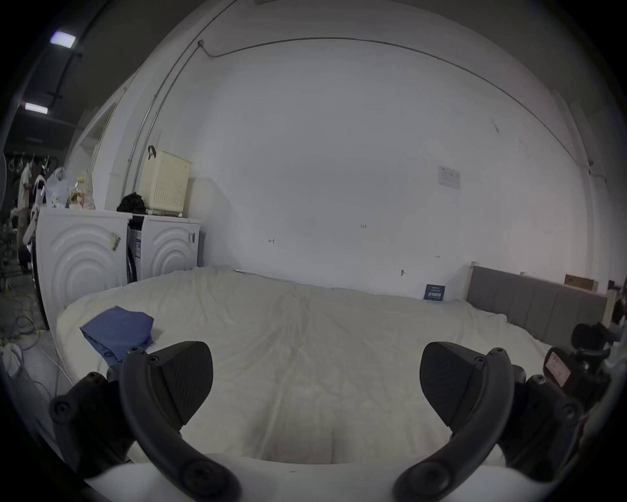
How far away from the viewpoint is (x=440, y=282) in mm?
1207

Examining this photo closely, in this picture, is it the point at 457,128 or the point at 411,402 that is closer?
the point at 411,402

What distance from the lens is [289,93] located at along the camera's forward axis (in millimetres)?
1277

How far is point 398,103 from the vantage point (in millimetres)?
1159

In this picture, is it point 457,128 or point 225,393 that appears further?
point 457,128

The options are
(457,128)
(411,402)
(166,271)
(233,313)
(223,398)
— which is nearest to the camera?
(223,398)

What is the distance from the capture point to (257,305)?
0.741 meters

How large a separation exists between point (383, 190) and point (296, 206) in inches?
25.36

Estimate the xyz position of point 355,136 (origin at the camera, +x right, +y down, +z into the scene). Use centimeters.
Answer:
(31.7, -88.6, 123.5)

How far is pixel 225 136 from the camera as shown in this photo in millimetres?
1377

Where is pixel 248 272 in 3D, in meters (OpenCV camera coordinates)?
(-0.463, 0.147, 1.266)

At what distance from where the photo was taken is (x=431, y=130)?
1.140 meters

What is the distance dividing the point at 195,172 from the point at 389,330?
194.5 centimetres

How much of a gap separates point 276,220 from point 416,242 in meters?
1.040

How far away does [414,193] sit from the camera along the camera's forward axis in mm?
1203

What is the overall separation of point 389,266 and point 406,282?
0.183 m

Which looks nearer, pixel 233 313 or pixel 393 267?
pixel 233 313

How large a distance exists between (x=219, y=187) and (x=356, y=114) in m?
1.289

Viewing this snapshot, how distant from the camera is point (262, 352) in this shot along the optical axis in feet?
1.435

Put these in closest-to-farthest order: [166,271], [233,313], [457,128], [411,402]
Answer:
[411,402], [233,313], [166,271], [457,128]

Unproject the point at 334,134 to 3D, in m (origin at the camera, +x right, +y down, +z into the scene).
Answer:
(0.160, -0.907, 1.255)

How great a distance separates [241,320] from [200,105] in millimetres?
2313

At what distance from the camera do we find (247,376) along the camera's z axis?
339mm
